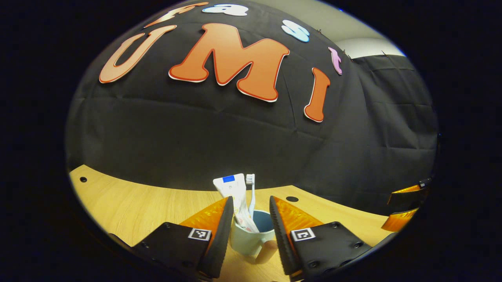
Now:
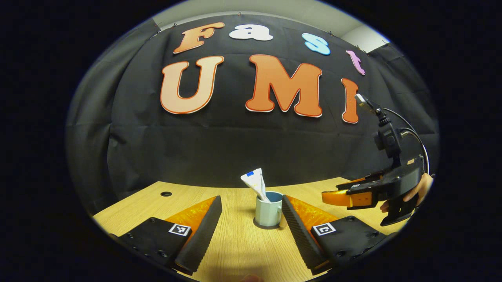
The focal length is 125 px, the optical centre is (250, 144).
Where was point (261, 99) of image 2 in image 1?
[192, 65]
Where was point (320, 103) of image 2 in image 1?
[277, 86]
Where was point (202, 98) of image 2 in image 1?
[129, 65]
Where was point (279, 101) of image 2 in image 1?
[217, 70]
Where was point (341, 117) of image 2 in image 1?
[303, 110]
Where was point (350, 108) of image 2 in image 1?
[315, 102]
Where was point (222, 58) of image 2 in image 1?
[175, 26]
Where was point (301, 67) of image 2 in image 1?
[263, 41]
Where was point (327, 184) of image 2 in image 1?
[275, 193]
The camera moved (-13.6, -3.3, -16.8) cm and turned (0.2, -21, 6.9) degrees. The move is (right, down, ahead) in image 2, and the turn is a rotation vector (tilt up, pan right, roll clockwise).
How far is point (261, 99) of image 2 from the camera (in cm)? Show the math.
In image 1: (192, 65)
Lens distortion: too large to triangulate
Depth ≈ 48.7 cm
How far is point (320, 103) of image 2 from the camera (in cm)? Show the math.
In image 1: (277, 86)
Lens distortion: too large to triangulate
Depth ≈ 52.6 cm
